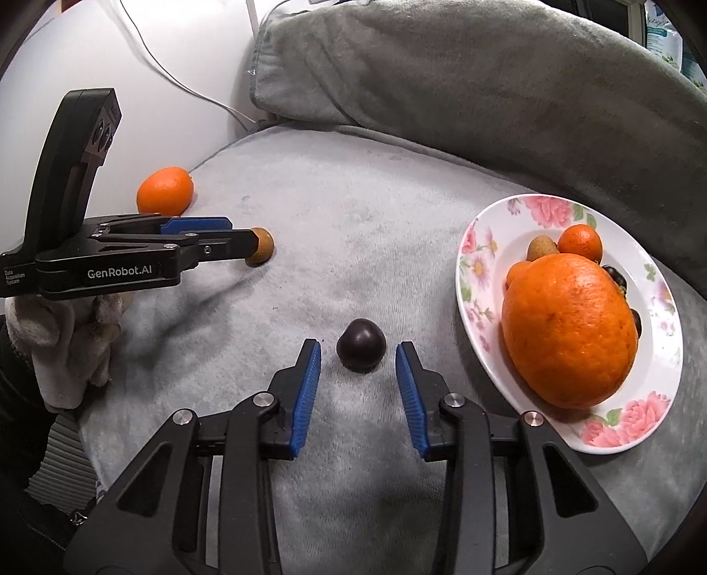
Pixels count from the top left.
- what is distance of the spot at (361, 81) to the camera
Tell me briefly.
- Seen from the camera, the spot at (361, 81) lies at a depth of 10.5 inches.
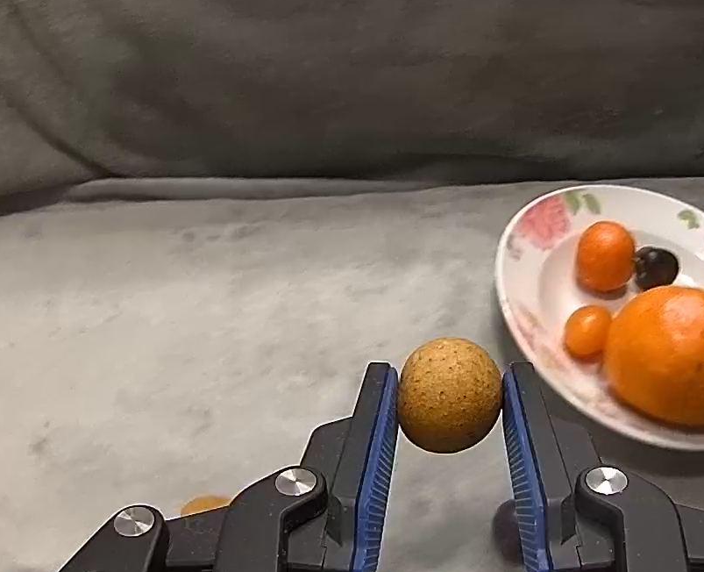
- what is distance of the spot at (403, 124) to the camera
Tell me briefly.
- Seen from the camera, the spot at (403, 124) lies at a depth of 12.3 inches.
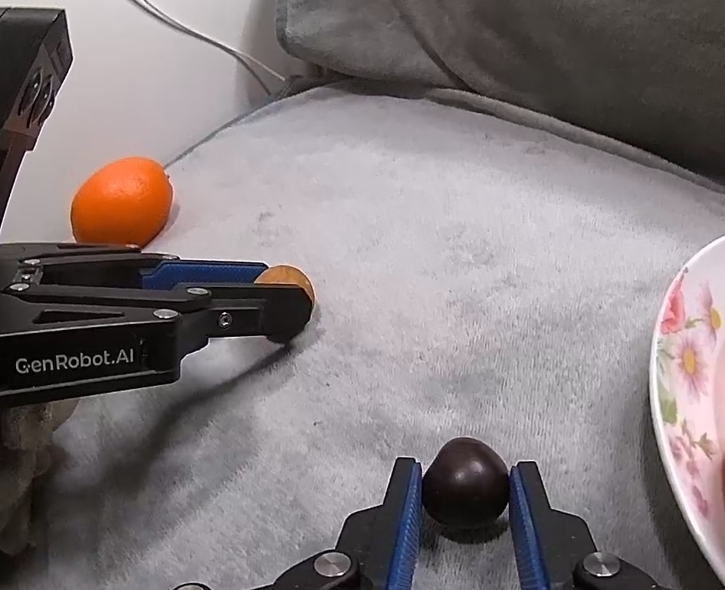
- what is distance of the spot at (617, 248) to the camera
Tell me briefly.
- Seen from the camera, the spot at (617, 248) lies at a depth of 7.3 inches.
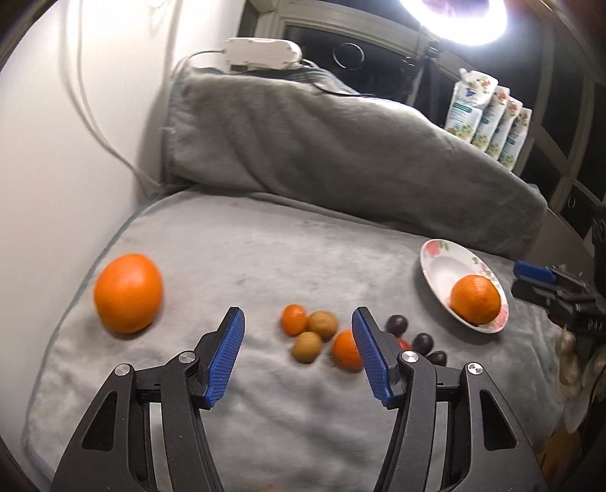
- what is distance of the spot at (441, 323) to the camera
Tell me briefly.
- Seen from the camera, the spot at (441, 323) lies at a depth of 9.5 inches.
